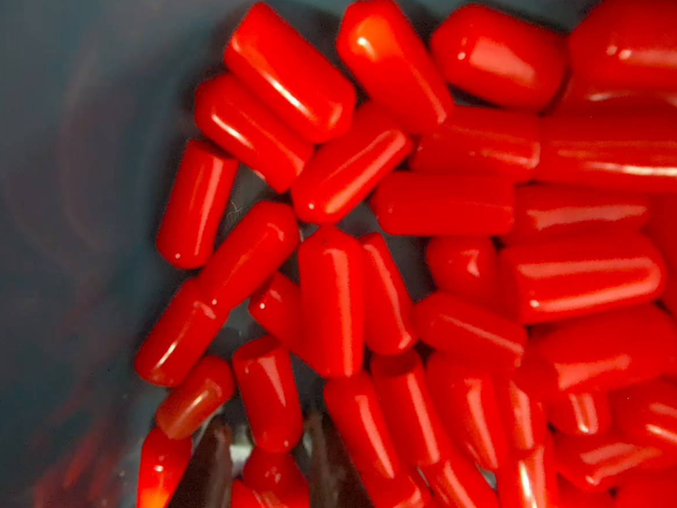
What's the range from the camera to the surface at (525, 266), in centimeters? The depth is 7.4 cm.
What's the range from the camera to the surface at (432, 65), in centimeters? The depth is 6.8 cm.
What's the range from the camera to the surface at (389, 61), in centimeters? The depth is 6.5 cm.
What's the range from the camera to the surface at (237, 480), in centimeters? The depth is 9.7 cm.
